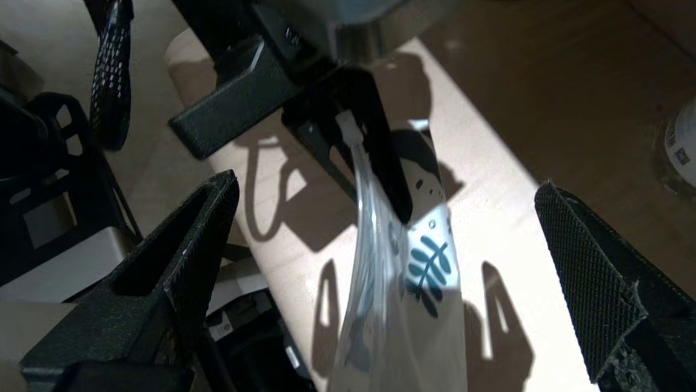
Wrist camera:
closest between the point at (653, 71) and the bag at pixel (390, 333) - The bag at pixel (390, 333).
lens-to-point at (143, 20) distance - 161 cm.
nearest pick (the point at (618, 159), the point at (100, 219)) - The point at (618, 159).
viewer distance to the point at (404, 90) - 32 cm.
distance the point at (143, 20) to the bag at pixel (390, 333) - 184 cm.
the point at (651, 102) to the point at (653, 71) dist - 3 cm.
